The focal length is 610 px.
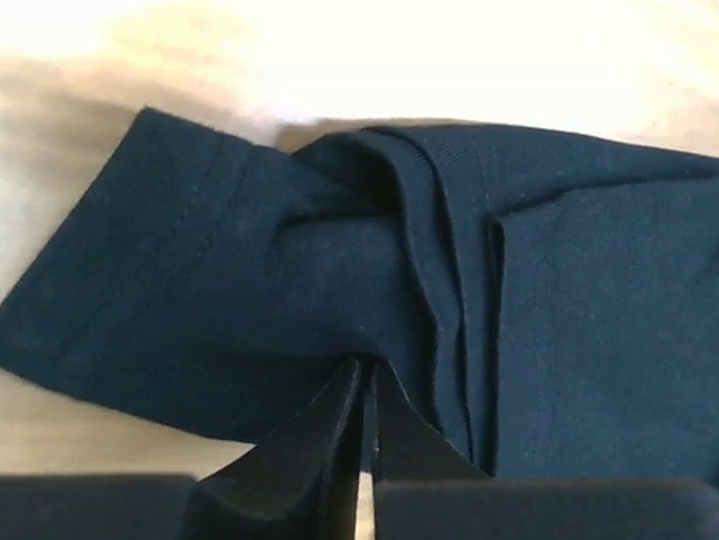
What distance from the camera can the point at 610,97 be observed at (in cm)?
15.8

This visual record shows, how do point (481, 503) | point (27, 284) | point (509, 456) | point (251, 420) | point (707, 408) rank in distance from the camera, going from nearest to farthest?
point (481, 503) → point (27, 284) → point (251, 420) → point (509, 456) → point (707, 408)

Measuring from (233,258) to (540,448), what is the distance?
10.5cm

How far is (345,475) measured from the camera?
105 millimetres

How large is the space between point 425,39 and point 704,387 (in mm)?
143

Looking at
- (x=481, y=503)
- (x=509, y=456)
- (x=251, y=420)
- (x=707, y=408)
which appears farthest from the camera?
(x=707, y=408)

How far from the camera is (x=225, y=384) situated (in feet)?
0.450

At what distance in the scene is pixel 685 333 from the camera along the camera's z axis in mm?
182

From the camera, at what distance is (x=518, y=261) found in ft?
0.499

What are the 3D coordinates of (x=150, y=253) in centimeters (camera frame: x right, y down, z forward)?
(-4.1, -0.3, 12.4)

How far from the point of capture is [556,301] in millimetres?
161

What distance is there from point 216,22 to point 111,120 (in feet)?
0.090

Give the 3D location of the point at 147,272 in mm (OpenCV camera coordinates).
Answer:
(-42, 1, 124)

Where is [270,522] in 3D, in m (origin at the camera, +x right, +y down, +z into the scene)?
(-0.007, 0.019, 0.046)

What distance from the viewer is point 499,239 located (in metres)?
0.149

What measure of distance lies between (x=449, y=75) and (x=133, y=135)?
70mm

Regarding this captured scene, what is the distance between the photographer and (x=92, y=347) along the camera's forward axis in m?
0.126

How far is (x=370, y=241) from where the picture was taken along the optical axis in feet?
0.446

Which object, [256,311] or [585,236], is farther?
[585,236]

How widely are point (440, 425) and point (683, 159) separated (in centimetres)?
9.9

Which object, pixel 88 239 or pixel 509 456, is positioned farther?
pixel 509 456

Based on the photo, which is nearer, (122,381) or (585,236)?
(122,381)

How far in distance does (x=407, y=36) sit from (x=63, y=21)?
68 mm
